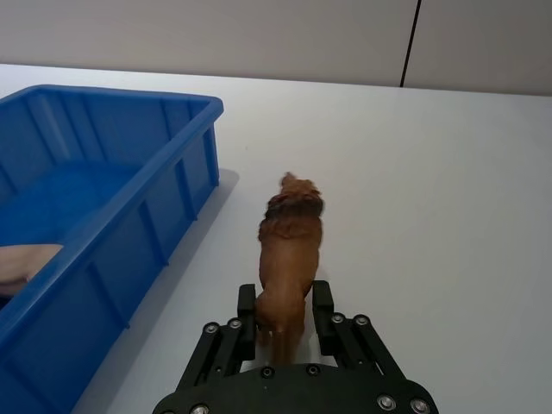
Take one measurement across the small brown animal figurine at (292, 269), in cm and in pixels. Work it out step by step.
Actual size ≈ 2.7 cm
Edge pixels: (259, 265), (315, 273)
Size in the image = √((315 − 259)² + (273 − 265)²) = 57 px
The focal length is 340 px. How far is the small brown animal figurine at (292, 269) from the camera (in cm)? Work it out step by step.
Distance = focal length × actual size ÷ size in the image = 340 × 2.7 ÷ 57 = 16.1 cm
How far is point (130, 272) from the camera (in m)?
0.185
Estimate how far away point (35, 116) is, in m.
0.291
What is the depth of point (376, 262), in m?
0.227
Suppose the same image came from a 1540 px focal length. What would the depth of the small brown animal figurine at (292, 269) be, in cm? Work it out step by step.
Distance = focal length × actual size ÷ size in the image = 1540 × 2.7 ÷ 57 = 72.9 cm
